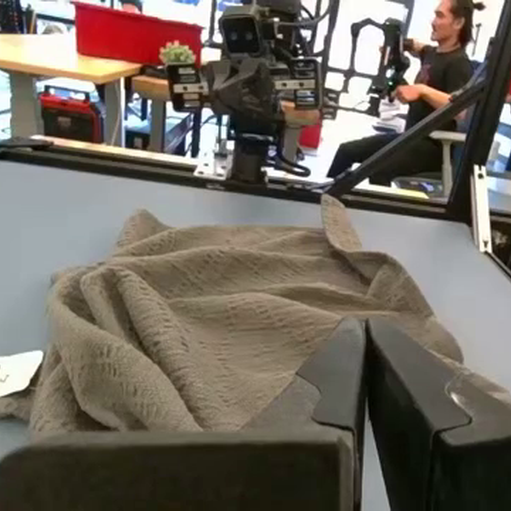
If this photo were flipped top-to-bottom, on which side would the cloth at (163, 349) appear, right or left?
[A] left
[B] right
A
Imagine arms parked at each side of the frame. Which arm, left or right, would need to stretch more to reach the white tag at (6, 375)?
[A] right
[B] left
A
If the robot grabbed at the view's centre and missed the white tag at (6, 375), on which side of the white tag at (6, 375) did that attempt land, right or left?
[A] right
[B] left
A
